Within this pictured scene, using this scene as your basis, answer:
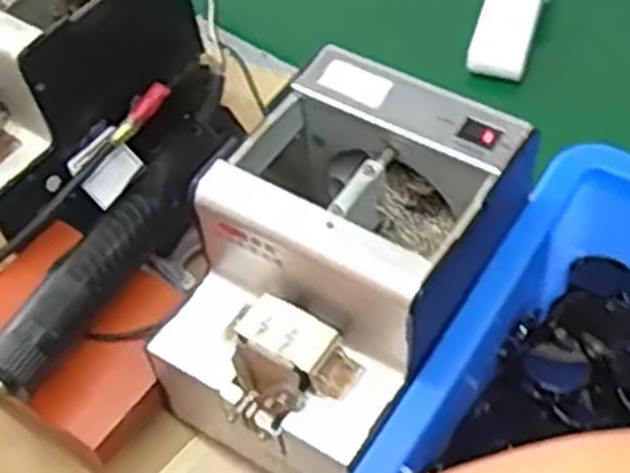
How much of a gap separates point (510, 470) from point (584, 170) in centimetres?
22.9

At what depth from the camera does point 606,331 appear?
1.670ft

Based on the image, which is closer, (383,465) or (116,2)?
(383,465)

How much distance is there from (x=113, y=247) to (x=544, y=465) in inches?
11.40

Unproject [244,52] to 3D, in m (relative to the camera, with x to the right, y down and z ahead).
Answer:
(-0.055, -0.144, 0.727)

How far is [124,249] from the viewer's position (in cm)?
52.6

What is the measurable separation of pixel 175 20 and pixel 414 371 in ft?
0.89

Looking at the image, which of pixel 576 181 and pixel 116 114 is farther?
pixel 116 114

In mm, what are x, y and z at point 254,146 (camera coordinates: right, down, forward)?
(-31, -45, 468)

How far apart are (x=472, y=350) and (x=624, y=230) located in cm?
14.3

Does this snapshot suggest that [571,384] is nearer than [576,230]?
Yes

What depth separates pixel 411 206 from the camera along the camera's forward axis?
50.1cm

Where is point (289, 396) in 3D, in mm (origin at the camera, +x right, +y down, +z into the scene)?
(-12, 76, 434)

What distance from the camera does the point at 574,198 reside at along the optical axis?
52.6 cm

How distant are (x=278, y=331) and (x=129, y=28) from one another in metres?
0.22

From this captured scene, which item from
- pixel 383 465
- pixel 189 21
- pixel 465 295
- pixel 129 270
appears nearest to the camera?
pixel 383 465

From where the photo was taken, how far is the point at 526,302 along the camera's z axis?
19.56 inches

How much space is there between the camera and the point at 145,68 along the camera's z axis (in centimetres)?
56.8

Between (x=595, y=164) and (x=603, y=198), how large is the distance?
0.02m

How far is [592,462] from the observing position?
325 mm

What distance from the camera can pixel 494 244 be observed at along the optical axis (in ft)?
1.58

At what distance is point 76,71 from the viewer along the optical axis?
21.20 inches

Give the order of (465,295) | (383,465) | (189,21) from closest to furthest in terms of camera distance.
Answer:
(383,465) → (465,295) → (189,21)
